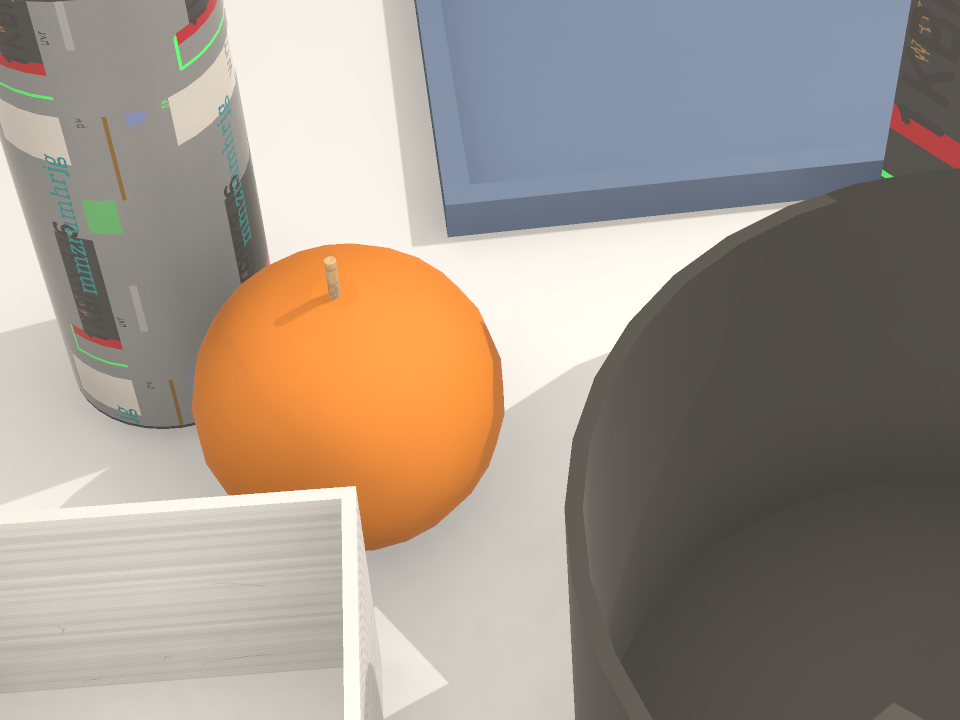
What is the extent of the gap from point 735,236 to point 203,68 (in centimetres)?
11.6

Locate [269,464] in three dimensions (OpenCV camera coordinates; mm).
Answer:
(-44, 22, 360)

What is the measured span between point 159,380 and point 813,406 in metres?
0.15

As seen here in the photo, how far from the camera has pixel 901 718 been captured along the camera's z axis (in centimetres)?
35.9

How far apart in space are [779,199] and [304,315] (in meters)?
0.17

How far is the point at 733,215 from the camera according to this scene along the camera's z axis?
0.47 metres

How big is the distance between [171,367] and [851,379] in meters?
0.16

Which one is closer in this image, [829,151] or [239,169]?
[239,169]

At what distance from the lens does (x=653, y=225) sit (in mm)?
470

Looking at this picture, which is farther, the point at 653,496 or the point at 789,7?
the point at 789,7

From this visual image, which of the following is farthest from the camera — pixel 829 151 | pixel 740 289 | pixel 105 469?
pixel 829 151

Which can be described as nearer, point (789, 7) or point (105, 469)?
point (105, 469)

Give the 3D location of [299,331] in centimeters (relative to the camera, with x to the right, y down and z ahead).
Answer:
(-3.8, -0.6, 36.0)

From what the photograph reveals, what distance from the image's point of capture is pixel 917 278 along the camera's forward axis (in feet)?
1.16

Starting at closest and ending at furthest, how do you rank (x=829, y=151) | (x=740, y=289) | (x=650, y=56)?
(x=740, y=289)
(x=829, y=151)
(x=650, y=56)

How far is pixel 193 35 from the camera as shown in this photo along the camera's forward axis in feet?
1.15

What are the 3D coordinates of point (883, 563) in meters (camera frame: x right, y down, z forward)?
(0.090, 0.045, 0.386)

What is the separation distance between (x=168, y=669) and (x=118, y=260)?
0.293ft

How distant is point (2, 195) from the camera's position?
1.603 feet

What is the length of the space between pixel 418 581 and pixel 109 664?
7.1cm

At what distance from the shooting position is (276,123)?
50.6cm

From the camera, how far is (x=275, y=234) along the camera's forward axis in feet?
1.55

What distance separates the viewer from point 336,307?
36.3 centimetres
